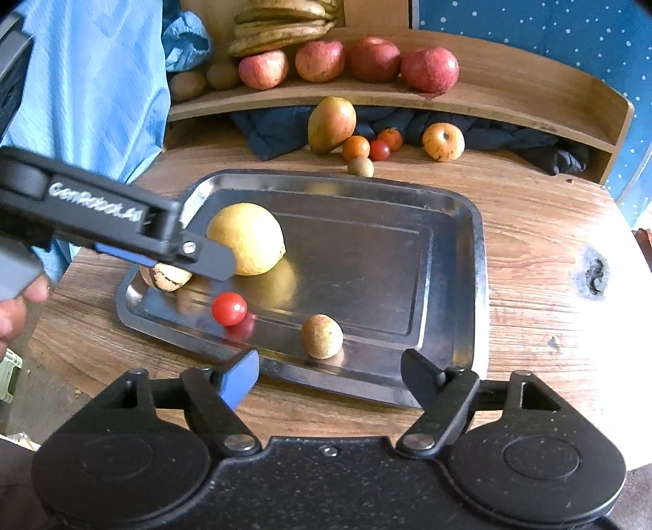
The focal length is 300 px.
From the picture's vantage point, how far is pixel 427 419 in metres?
0.065

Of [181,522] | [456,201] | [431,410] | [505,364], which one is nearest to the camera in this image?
[181,522]

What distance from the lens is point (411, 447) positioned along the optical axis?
0.054 metres

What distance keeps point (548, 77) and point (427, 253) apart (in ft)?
1.174

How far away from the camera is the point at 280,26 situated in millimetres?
265

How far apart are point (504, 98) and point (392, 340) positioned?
34.1 centimetres

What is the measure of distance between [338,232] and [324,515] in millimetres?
240

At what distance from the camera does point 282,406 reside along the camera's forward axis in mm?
182

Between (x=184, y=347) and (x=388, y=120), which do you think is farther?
(x=388, y=120)

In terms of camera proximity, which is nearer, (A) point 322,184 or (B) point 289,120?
(A) point 322,184

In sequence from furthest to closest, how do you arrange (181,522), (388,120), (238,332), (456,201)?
(388,120), (456,201), (238,332), (181,522)

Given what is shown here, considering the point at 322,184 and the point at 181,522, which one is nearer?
the point at 181,522

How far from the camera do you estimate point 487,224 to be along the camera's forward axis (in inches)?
10.08

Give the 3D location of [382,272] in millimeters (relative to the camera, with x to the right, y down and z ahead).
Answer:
(41, -6, 235)

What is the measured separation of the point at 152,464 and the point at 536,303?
0.257m

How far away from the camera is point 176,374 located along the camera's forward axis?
0.198m

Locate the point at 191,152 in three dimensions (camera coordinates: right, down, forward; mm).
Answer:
(-205, -189, 389)

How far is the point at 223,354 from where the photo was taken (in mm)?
192

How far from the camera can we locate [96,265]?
27.3cm

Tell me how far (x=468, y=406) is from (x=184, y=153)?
0.466 metres

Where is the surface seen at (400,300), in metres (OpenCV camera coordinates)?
(0.052, 0.014, 0.220)

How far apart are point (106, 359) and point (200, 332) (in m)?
0.100

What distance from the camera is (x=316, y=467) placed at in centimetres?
5.0
